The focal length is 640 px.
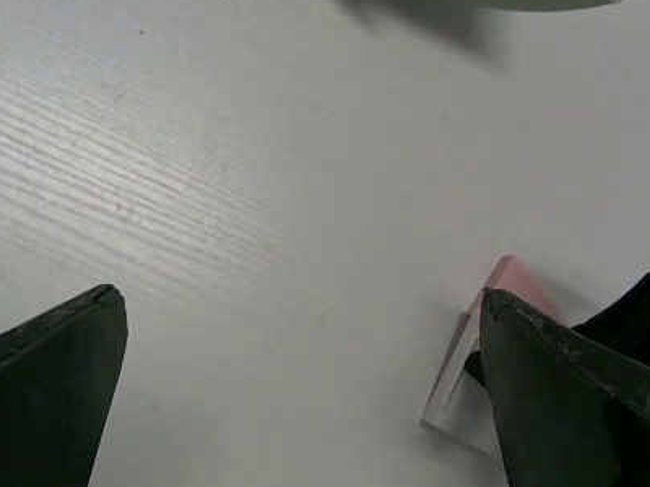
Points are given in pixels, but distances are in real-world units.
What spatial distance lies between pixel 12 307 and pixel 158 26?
0.15 meters

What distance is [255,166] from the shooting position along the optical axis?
0.33 meters

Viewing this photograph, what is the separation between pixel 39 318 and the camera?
11.9 cm

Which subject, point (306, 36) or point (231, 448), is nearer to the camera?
point (231, 448)

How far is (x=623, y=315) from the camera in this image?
0.31 metres

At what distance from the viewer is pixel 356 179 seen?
14.34 inches

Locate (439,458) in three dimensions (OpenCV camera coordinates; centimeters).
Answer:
(6.9, 13.0, 38.9)

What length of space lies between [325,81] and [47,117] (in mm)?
149

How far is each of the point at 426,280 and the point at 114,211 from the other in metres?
0.19

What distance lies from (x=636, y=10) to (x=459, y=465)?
0.40m

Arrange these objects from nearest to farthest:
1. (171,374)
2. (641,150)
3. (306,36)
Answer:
(171,374) → (306,36) → (641,150)

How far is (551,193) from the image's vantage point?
455 millimetres

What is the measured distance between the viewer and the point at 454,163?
0.41m

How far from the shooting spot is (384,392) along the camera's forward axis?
14.51 inches

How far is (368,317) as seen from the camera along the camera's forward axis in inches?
14.35

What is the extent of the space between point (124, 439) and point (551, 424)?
234 millimetres

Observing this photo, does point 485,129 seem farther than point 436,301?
Yes

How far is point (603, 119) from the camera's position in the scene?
1.617 feet

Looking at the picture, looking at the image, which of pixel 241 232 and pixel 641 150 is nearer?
pixel 241 232

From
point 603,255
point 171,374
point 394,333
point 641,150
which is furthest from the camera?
point 641,150

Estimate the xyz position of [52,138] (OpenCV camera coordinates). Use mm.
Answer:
(-120, -46, 278)

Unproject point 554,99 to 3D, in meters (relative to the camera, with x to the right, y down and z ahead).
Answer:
(0.168, -0.105, 0.462)

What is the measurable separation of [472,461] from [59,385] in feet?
1.11
